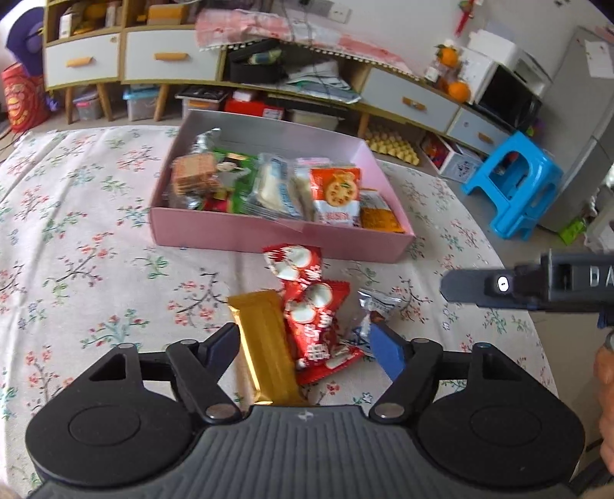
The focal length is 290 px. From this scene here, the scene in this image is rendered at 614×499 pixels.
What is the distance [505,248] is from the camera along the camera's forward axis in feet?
3.608

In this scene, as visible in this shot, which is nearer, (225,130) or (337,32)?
(225,130)

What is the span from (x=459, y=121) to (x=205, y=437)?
4.808 ft

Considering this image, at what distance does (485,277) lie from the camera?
4.86 inches

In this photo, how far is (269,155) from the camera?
30.7cm

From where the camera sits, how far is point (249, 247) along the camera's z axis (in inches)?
10.01

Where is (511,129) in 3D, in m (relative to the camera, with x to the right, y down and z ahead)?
(1.090, -0.689, 1.091)

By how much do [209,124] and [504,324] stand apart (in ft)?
1.541

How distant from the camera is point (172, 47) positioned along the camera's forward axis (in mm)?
709

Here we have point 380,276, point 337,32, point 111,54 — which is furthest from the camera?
point 337,32

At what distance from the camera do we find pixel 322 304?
0.678ft

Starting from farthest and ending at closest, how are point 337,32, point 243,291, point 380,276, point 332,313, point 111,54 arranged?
1. point 337,32
2. point 111,54
3. point 380,276
4. point 243,291
5. point 332,313

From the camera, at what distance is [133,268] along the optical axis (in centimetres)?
21.3

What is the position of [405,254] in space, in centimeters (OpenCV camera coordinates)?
(12.0, -0.8, 32.6)

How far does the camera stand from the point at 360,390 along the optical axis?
0.208 m

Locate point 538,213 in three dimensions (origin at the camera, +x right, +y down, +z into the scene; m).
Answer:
(1.211, -0.242, 1.093)

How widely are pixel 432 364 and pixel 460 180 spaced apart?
1555mm

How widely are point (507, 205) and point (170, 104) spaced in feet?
5.094

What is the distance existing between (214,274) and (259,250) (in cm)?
4.9

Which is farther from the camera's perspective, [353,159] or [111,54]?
[111,54]

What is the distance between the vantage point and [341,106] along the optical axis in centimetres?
102.6

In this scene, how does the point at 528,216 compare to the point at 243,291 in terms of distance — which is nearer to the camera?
the point at 243,291

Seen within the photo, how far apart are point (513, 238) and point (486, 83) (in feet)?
2.565
